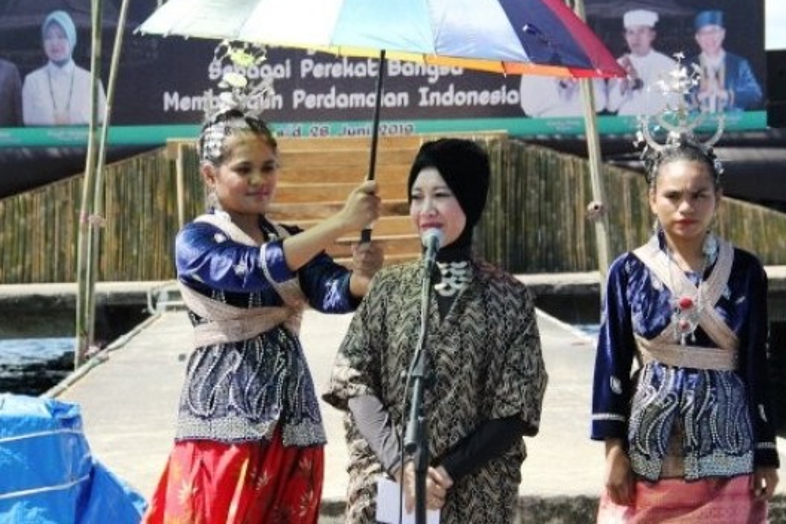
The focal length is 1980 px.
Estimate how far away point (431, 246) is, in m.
4.090
